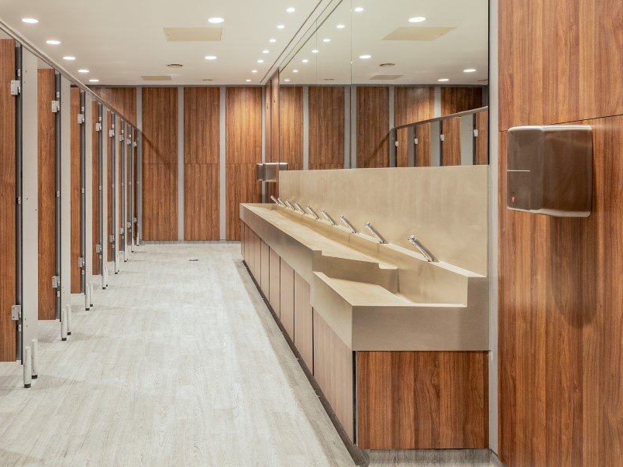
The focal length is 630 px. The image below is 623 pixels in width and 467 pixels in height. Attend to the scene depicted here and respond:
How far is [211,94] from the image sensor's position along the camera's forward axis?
37.3ft

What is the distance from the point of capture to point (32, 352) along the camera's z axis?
12.2 ft

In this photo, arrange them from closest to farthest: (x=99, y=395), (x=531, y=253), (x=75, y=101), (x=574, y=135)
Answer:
1. (x=574, y=135)
2. (x=531, y=253)
3. (x=99, y=395)
4. (x=75, y=101)

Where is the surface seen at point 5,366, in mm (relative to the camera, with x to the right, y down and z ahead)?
(-2051, 899, 4033)

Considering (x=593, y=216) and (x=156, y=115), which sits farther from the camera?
(x=156, y=115)

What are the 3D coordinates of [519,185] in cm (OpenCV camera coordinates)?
(71, -18, 235)

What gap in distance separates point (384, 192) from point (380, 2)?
1265 mm

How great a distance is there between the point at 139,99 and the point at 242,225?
4.08 m

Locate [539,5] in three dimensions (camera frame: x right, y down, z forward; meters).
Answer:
(0.83, -0.86, 2.47)

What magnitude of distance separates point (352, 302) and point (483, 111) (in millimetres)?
1046

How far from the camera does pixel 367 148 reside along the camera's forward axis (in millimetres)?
4621

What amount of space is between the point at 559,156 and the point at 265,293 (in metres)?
4.39

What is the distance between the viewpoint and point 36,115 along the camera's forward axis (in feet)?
12.9

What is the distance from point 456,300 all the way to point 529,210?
86 cm

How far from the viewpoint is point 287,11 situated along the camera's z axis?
6.18m

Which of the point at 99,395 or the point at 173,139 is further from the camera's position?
the point at 173,139

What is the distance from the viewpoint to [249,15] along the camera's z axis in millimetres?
6280

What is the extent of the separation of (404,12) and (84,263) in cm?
374

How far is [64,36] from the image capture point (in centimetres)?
692

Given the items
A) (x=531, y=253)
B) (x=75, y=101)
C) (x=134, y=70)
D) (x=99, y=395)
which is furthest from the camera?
(x=134, y=70)

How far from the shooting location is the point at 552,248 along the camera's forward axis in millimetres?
2450

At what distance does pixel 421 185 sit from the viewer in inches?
147

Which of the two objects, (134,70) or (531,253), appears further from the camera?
(134,70)
